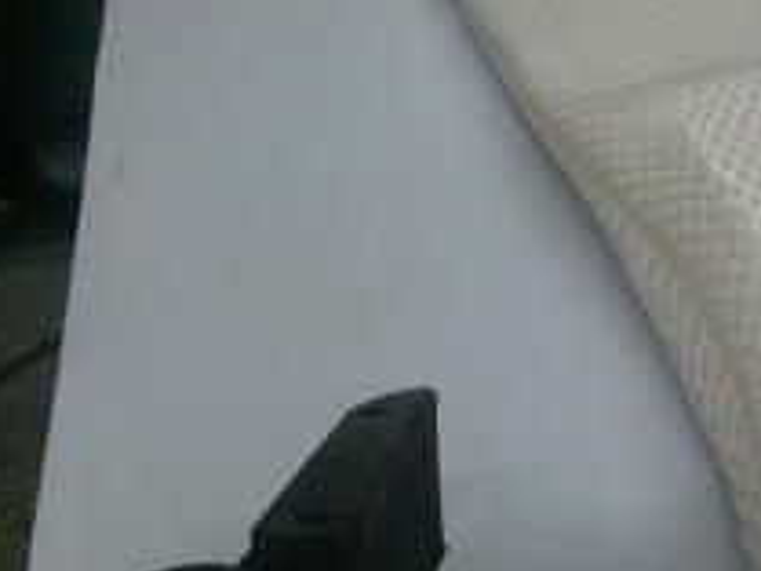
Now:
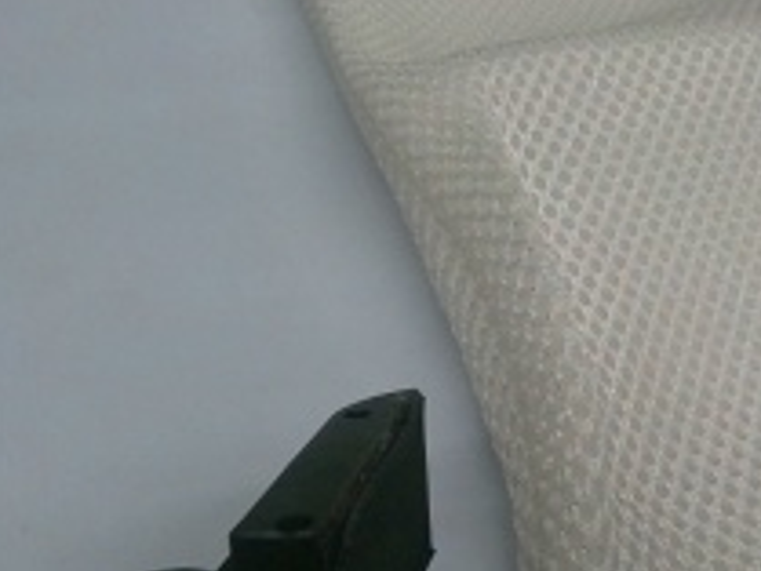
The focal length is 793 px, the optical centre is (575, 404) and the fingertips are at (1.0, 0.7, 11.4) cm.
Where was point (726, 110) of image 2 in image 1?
out of view
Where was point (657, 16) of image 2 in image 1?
out of view
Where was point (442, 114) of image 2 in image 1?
[643, 131]
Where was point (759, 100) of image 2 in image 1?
out of view
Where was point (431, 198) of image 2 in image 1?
[634, 207]
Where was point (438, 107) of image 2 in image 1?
[639, 125]
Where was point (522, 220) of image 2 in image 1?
[732, 215]
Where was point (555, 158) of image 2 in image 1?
[751, 168]
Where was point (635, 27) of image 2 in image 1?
out of view
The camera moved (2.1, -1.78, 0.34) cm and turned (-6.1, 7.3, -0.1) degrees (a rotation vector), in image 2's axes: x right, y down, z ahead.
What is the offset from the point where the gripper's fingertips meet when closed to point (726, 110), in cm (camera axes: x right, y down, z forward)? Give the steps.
In image 1: out of view, so can't triangulate
Estimated depth ≈ 19.2 cm
Right of the camera = (x − centre x) × depth / focal length = (726 − 575) × 19.2 / 793 = 3.7 cm
Down from the camera = (y − centre y) × depth / focal length = (110 − 404) × 19.2 / 793 = -7.1 cm
Offset = (right, down, depth) − fingertips = (3.7, -7.1, 19.2) − (1.0, 0.7, 11.4) = (2.7, -7.8, 7.8) cm
Between the fingers? no
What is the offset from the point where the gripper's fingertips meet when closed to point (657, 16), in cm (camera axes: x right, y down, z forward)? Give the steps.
In image 1: out of view, so can't triangulate
Estimated depth ≈ 23.1 cm
Right of the camera = (x − centre x) × depth / focal length = (657 − 575) × 23.1 / 793 = 2.4 cm
Down from the camera = (y − centre y) × depth / focal length = (16 − 404) × 23.1 / 793 = -11.3 cm
Offset = (right, down, depth) − fingertips = (2.4, -11.3, 23.1) − (1.0, 0.7, 11.4) = (1.4, -12.0, 11.7) cm
Between the fingers? no
